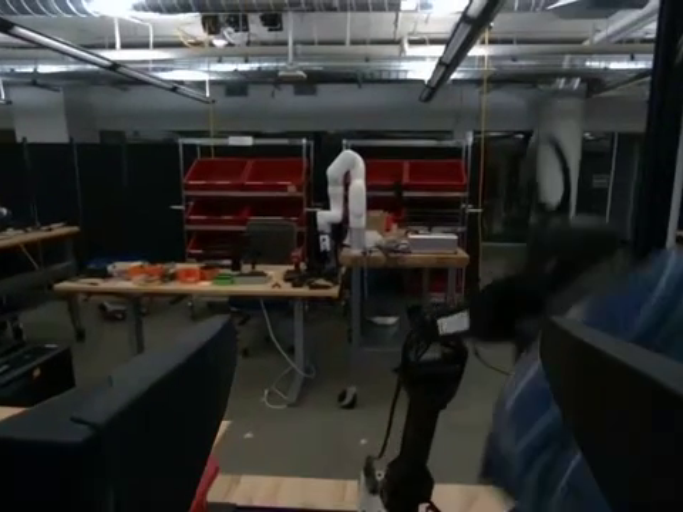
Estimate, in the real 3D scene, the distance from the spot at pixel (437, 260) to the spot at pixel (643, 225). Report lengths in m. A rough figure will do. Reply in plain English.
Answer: ~2.21m
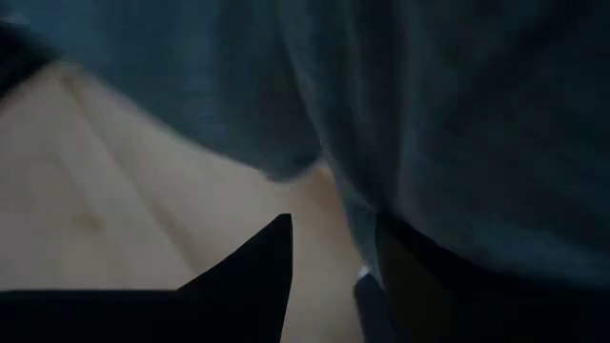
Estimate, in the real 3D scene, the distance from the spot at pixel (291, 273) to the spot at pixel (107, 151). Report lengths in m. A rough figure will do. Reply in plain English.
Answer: ~0.33m
